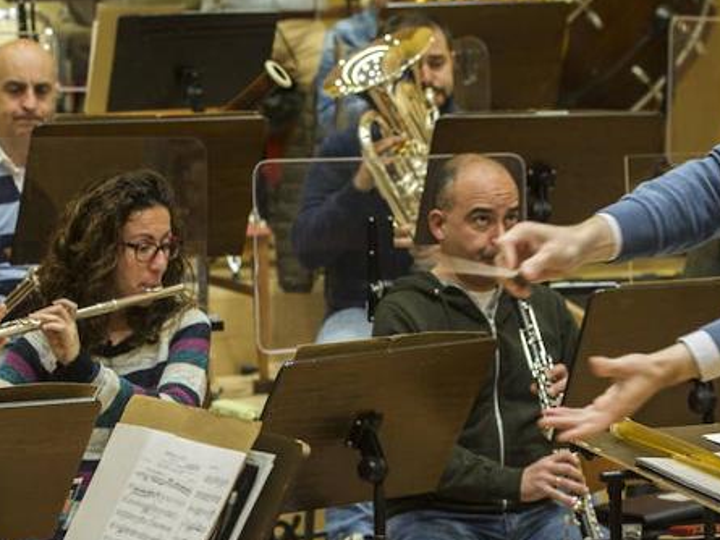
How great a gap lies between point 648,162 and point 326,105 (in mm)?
1353

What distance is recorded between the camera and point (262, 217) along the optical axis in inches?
212

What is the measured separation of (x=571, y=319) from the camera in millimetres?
5190

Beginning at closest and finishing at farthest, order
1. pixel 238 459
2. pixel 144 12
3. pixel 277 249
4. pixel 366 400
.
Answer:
pixel 238 459, pixel 366 400, pixel 277 249, pixel 144 12

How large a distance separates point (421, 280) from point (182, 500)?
75.2 inches

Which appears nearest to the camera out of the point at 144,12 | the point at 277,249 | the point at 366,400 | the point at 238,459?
the point at 238,459

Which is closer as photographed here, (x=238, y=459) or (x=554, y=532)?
(x=238, y=459)

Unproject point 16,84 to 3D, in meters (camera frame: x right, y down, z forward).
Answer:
(-0.78, -0.42, 5.80)

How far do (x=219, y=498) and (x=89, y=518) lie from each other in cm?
21

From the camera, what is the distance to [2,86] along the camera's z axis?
5.81 m

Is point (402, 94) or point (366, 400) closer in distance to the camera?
point (366, 400)

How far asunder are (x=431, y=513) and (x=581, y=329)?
0.54 m

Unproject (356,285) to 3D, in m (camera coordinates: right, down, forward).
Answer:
(-0.01, 0.03, 5.49)

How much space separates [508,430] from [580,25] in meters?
4.09

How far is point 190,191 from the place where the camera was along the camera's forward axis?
17.7 ft

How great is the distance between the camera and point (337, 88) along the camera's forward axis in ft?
20.9

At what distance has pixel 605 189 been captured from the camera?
5937 millimetres

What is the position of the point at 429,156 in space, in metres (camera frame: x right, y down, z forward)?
(0.15, -0.25, 5.62)

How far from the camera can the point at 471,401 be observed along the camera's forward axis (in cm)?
436

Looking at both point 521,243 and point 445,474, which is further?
point 445,474

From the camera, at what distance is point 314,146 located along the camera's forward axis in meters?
7.48

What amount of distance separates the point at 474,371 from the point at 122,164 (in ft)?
4.20

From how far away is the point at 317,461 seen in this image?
429cm
